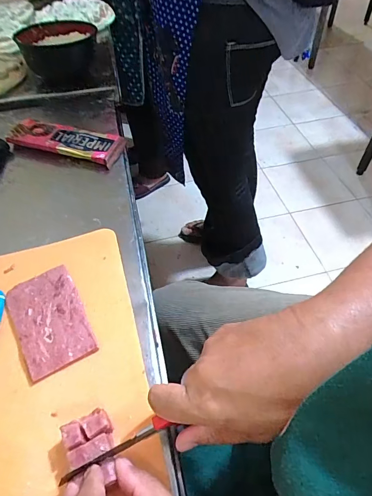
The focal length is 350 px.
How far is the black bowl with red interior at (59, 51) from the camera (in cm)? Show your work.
Edge pixels: (13, 40), (96, 40)
True size ≈ 15.2 cm
Size in the image = 96 − 13 = 83 px
Distance from the camera = focal length × true size / size in the image = 350 × 15.2 / 83 = 64.1 cm
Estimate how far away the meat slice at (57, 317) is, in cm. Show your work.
Edge pixels: (32, 278), (65, 367)
True size ≈ 9.3 cm
Size in the image = √((65 − 32)² + (367 − 278)²) = 95 px
Distance from the camera = focal length × true size / size in the image = 350 × 9.3 / 95 = 34.3 cm
